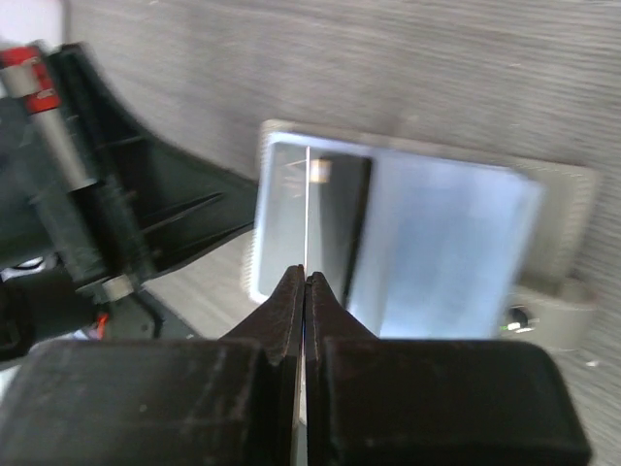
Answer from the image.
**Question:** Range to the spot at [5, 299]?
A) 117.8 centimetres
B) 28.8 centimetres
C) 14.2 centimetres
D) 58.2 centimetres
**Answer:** B

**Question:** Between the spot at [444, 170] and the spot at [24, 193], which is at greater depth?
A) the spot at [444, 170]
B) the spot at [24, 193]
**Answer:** A

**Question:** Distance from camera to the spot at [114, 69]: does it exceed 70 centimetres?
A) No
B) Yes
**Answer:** A

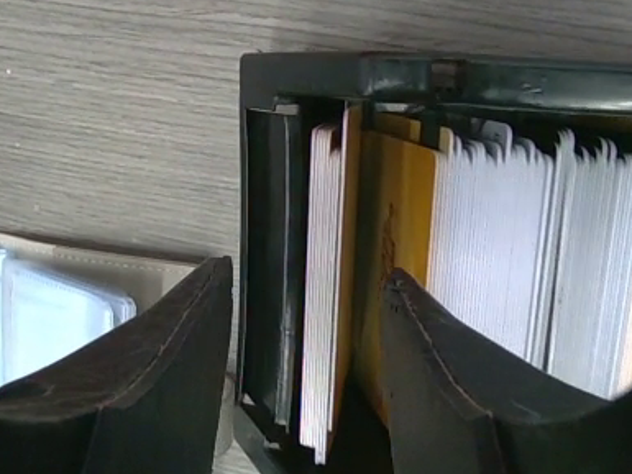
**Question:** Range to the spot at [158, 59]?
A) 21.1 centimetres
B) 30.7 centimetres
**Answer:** A

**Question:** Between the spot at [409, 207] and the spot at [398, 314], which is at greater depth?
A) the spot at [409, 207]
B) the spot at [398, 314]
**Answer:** A

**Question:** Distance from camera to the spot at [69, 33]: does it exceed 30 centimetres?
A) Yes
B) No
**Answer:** B

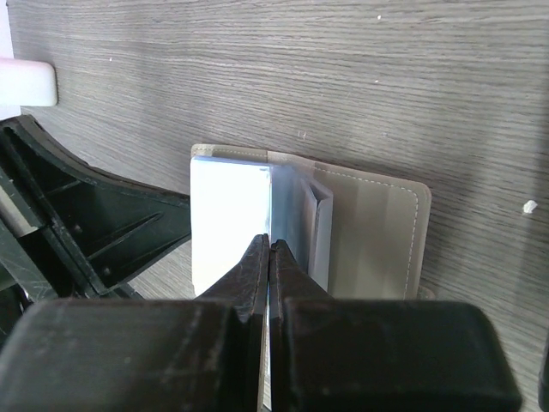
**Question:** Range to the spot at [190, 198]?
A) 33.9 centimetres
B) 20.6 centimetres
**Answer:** B

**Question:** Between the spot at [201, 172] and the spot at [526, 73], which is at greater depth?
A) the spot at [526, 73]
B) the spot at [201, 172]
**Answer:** B

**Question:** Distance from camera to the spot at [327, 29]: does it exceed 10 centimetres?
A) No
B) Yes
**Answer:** B

